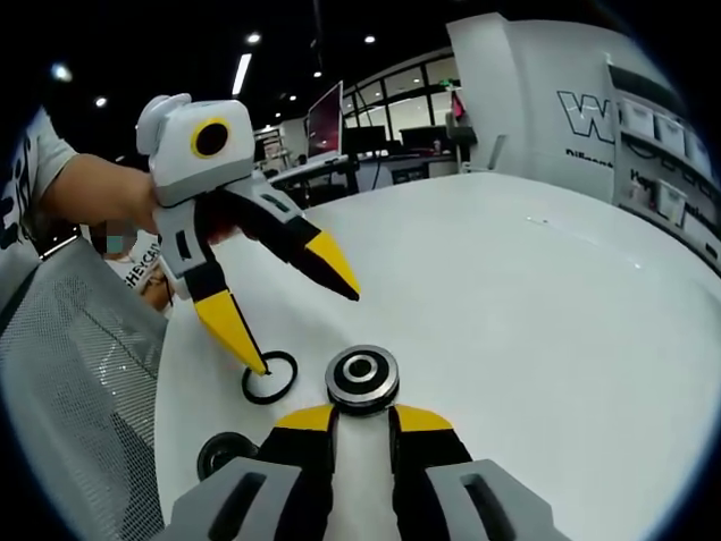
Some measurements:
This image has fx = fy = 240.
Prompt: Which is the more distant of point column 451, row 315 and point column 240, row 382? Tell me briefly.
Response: point column 451, row 315

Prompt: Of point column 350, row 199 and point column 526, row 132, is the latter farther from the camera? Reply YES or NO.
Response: YES

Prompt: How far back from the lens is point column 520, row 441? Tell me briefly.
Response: I'd estimate 8.1 cm.

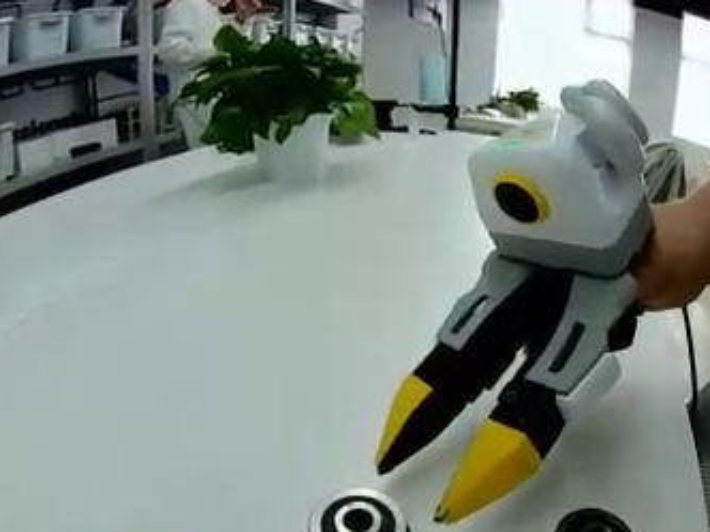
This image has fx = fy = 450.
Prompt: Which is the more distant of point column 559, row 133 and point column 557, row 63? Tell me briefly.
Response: point column 557, row 63

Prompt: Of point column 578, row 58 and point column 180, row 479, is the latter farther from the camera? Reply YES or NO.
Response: NO

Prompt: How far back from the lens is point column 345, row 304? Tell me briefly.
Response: I'd estimate 38.4 cm.

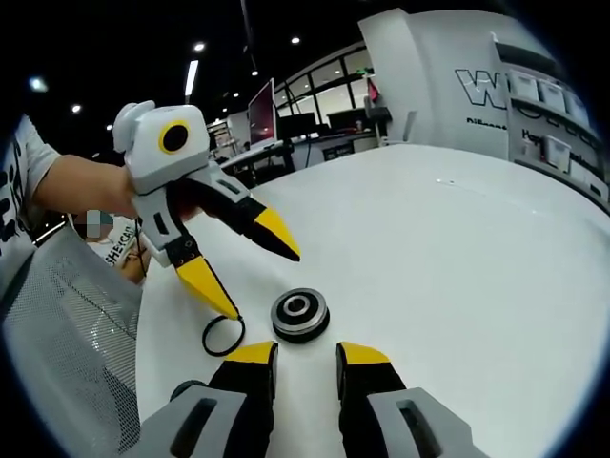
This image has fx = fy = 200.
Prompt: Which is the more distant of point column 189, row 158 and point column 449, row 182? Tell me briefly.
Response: point column 449, row 182

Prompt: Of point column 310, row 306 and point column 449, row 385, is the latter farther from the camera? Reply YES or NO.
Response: NO

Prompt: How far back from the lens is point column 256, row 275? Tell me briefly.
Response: I'd estimate 21.8 cm.

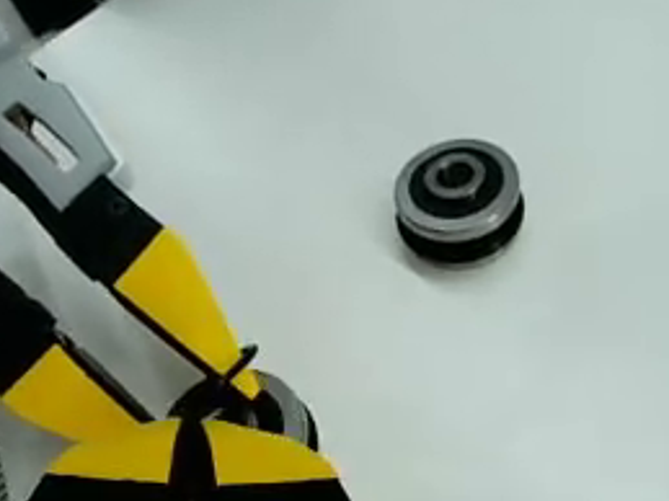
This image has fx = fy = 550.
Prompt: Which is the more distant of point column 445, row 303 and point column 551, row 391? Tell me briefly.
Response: point column 445, row 303

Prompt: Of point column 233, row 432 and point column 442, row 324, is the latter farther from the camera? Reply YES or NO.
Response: YES

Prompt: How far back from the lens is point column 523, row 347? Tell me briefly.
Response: I'd estimate 15.0 cm.

